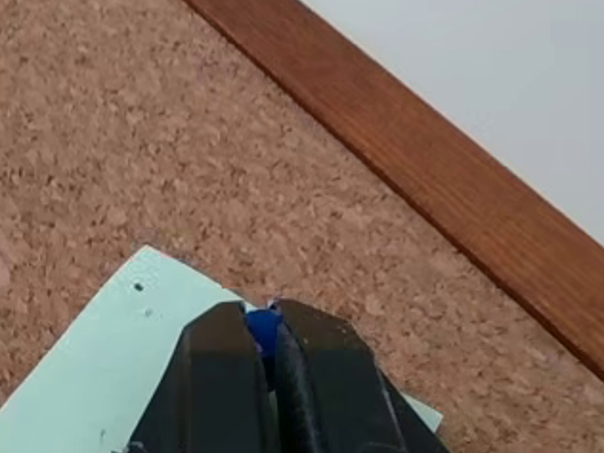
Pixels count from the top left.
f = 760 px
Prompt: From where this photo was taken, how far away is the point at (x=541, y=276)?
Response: ~122 millimetres.

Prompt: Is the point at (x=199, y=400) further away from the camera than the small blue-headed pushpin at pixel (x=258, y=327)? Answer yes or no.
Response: No.

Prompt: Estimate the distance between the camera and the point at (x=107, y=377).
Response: ~103 millimetres.

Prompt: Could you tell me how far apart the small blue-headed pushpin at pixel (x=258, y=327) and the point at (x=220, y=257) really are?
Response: ~27 millimetres.

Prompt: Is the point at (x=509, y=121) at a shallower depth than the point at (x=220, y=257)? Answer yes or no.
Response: No.

